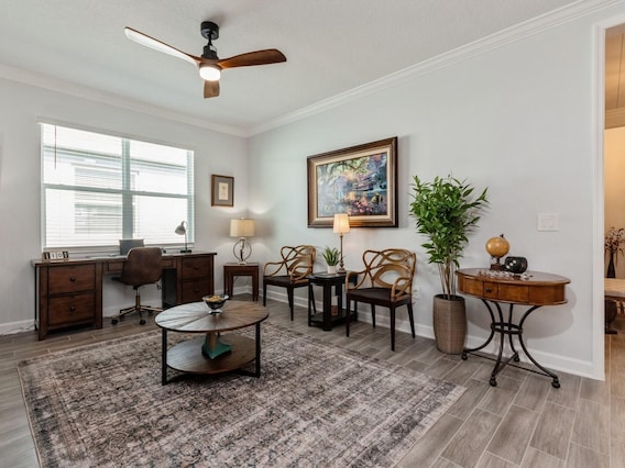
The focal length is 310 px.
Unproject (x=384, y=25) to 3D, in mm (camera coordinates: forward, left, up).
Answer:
(2713, -611, 1784)

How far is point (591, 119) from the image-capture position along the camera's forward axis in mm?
2500

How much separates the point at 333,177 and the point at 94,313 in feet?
10.9

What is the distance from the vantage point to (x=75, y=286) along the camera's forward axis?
3331 millimetres

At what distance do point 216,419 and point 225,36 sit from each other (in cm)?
305

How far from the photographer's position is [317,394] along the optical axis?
2184 mm

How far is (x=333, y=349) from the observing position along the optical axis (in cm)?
301

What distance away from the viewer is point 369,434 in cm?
178

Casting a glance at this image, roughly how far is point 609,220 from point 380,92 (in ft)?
15.9

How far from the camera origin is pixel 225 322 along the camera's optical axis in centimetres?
227

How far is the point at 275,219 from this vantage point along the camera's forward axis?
5.17 m

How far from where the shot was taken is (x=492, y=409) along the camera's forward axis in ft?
6.78

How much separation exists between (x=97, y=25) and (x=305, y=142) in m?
2.73

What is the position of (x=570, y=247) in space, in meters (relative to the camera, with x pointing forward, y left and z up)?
(2.61, -2.06, -0.11)

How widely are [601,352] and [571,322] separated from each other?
254 mm

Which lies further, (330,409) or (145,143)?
(145,143)

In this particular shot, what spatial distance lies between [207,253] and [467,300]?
11.0 feet

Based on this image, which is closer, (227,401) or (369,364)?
(227,401)

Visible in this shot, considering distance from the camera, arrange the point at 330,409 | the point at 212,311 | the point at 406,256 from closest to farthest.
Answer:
the point at 330,409 → the point at 212,311 → the point at 406,256

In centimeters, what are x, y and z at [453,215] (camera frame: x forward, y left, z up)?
(291, -128, 17)

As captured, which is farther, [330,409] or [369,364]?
[369,364]

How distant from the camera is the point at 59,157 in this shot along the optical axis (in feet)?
12.1

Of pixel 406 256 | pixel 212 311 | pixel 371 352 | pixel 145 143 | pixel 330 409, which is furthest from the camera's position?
pixel 145 143
